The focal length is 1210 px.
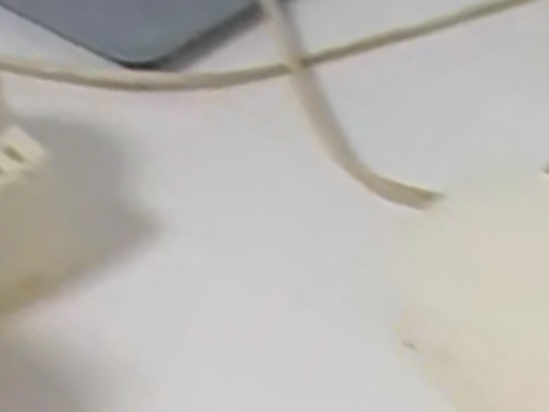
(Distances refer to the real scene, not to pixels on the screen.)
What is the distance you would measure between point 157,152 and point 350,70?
95mm

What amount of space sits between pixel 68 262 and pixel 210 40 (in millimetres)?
137

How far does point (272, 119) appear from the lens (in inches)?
18.10

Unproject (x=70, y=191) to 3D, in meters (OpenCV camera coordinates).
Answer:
(-0.068, -0.005, 0.404)

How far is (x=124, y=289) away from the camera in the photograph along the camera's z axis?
1.321 ft

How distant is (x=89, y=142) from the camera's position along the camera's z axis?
0.427 metres

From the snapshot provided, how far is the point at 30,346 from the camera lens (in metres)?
0.384

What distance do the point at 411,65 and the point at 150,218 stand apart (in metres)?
0.133

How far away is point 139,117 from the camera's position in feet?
1.511

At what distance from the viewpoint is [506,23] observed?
0.521 m

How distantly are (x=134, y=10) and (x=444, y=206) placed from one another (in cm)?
21.3

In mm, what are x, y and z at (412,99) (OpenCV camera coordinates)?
(53, -40, 466)

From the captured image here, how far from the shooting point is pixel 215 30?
1.696ft

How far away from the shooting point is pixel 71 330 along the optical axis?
0.389 m

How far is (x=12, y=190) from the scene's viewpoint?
0.384m

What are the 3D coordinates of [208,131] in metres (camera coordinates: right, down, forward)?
(-0.025, -0.028, 0.458)
